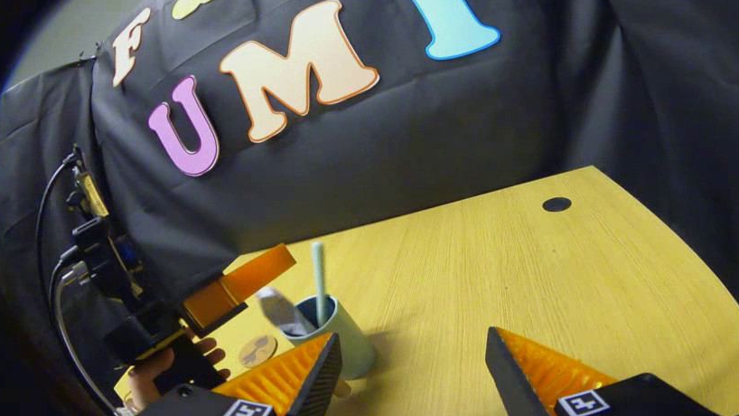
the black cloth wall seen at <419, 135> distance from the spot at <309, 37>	403 millimeters
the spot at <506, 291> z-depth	301 millimeters
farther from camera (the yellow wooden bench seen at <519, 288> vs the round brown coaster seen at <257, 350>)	The round brown coaster
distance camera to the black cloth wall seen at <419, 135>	614 millimeters
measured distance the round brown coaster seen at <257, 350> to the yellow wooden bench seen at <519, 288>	410 millimeters
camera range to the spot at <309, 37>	595 millimeters
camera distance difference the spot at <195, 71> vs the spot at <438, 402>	473 millimeters
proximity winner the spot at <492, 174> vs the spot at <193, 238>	The spot at <492, 174>
